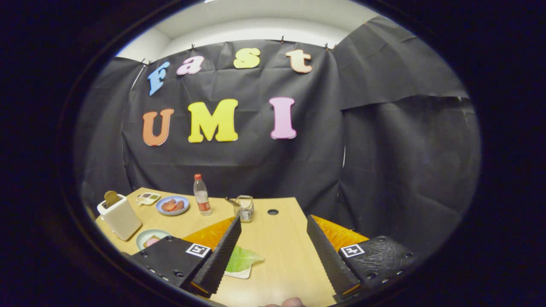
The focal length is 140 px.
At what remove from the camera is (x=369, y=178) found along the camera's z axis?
0.621 m

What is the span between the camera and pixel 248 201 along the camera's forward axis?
59.4 cm

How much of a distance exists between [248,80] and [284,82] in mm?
258

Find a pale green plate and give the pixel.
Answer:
(148, 235)

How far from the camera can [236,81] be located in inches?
31.33

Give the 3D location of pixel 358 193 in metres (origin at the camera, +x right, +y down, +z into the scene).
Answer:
(0.490, 0.261, 0.688)

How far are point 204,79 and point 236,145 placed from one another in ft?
2.093

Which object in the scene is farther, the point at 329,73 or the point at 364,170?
the point at 329,73

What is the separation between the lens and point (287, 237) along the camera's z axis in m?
0.419

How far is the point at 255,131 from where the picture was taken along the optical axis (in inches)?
33.86

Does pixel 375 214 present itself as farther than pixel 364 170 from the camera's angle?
No

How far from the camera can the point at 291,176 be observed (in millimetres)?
930

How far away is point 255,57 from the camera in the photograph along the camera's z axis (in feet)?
2.533

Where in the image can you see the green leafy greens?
(241, 259)

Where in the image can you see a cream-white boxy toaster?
[119,216]

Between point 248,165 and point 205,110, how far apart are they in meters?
0.527

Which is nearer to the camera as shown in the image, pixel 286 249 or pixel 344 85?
pixel 286 249

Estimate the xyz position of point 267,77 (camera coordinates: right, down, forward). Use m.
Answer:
(-0.070, -0.631, 0.818)

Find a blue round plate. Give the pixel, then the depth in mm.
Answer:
(172, 206), 510 mm

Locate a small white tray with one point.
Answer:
[148,199]

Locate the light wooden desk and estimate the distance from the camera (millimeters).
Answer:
[277, 247], 361 millimeters

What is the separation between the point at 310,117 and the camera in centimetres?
87.3

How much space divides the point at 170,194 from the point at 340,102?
54.17 inches
